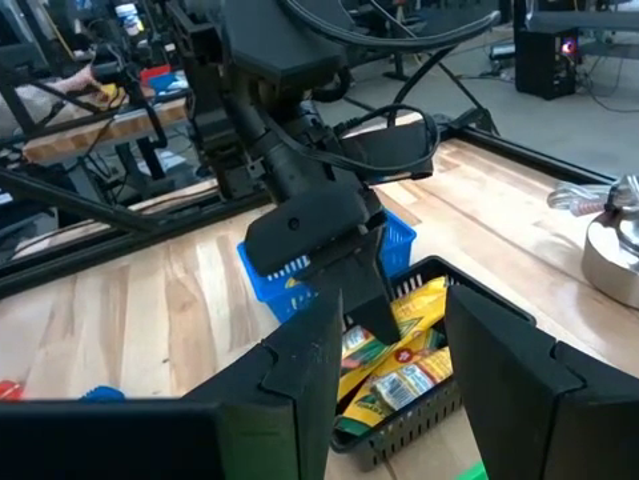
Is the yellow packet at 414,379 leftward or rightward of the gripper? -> Right
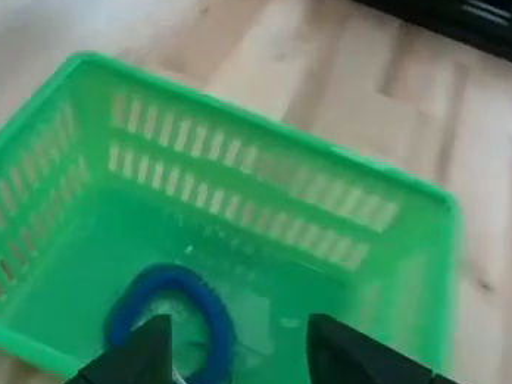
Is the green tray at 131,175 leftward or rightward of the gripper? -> Left
